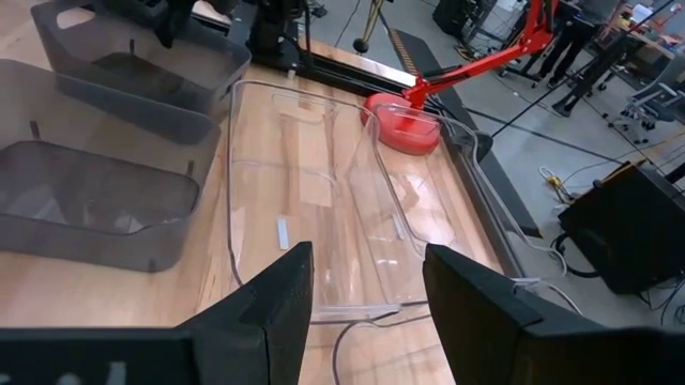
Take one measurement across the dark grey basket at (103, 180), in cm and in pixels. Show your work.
Physical size: about 15.4 cm
Edge pixels: (64, 257), (112, 90)
Size in pixels = sqrt((112 - 64)^2 + (257 - 90)^2) = 174 px
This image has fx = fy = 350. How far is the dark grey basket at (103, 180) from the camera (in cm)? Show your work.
Distance = focal length * physical size / size in pixels = 350 * 15.4 / 174 = 31.0 cm
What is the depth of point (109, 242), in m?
0.262
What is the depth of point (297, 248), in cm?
10.1
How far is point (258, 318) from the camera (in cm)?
6.0
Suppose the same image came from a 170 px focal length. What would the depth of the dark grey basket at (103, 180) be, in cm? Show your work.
Distance = focal length * physical size / size in pixels = 170 * 15.4 / 174 = 15.0 cm
